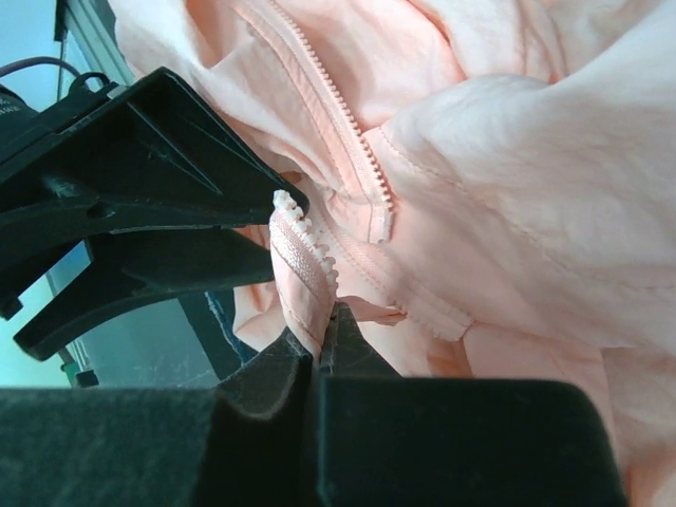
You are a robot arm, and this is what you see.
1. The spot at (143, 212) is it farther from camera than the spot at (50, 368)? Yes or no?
No.
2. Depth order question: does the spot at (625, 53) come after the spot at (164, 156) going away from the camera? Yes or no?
No.
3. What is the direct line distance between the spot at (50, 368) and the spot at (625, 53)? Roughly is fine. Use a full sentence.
From the spot at (50, 368) to the spot at (625, 53) it is 249 cm.
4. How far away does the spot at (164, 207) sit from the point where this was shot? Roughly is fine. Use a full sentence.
The camera sees the spot at (164, 207) at a depth of 17 cm.
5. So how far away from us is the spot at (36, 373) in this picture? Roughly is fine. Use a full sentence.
Looking through the camera, the spot at (36, 373) is about 206 cm away.
